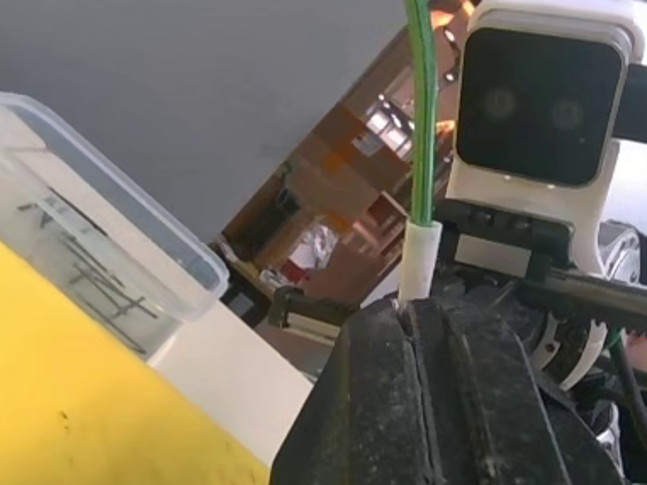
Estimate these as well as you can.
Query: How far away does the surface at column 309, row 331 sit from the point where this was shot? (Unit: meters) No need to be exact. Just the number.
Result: 0.20
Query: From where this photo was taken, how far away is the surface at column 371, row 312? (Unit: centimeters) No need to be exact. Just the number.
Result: 8
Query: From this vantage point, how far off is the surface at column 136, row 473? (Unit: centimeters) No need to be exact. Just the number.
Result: 32
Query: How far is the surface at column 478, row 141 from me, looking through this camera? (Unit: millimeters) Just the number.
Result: 194
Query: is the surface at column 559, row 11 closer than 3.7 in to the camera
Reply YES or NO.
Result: NO
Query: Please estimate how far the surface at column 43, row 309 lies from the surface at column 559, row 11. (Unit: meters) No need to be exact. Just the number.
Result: 0.31
